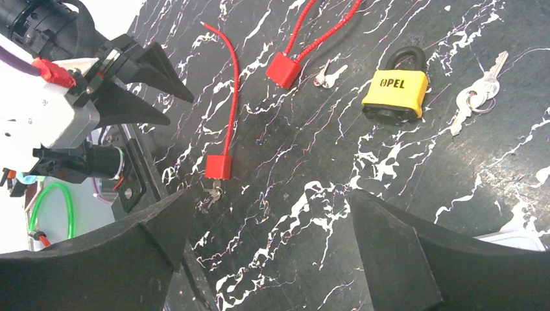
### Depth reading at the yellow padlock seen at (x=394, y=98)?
The yellow padlock seen at (x=394, y=98) lies at roughly 0.236 meters from the camera.

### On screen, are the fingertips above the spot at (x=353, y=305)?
Yes.

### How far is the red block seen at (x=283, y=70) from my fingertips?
The distance from the fingertips to the red block seen at (x=283, y=70) is 0.212 meters.

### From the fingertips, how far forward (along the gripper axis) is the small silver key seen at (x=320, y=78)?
Looking down the gripper's axis, the fingertips are behind the small silver key seen at (x=320, y=78) by 0.189 meters.

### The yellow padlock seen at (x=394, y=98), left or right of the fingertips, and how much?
The lateral move that lines the hand up with the yellow padlock seen at (x=394, y=98) is 0.104 meters to the right.

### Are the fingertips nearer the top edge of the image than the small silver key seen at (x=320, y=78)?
No.

